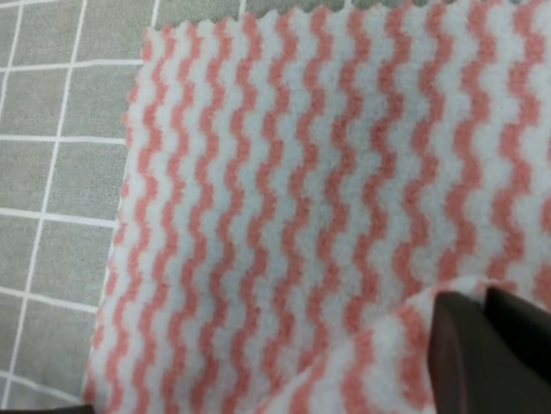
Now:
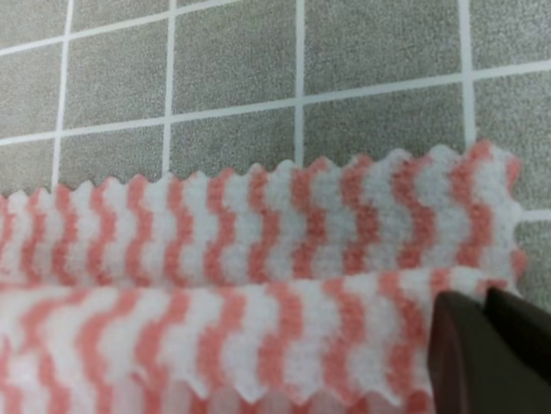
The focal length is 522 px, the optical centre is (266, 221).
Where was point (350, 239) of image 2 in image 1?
[518, 57]
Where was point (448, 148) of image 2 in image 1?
out of view
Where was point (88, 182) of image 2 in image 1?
[273, 11]
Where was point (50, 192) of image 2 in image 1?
[236, 21]
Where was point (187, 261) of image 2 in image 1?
[361, 76]
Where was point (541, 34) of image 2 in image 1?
out of view
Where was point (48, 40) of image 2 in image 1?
out of view
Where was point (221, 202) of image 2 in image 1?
[399, 27]
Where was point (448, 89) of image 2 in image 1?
out of view
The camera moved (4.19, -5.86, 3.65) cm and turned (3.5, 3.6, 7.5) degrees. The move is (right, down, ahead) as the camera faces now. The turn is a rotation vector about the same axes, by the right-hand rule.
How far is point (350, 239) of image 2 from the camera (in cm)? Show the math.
Match in image 1: (518, 57)
Lens distortion: small
Corrected for the turn = (518, 57) rotated by (-3.5, -3.6, -7.5) degrees = (454, 67)
Disparity in y = 67 − 239 = -172 px
Pixels from centre = 67 − 221 = -154 px
Depth = (focal length × move down − pixels from centre × move ahead) ÷ disparity = (522 × (-5.86) − (-154) × 3.65) ÷ (-172) = (-3058.92 − (-562.1)) ÷ (-172) = -2496.82 ÷ (-172) = 14.5 cm
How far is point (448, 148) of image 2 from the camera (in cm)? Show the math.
Match in image 1: out of view, so can't triangulate
Depth ≈ 14.2 cm
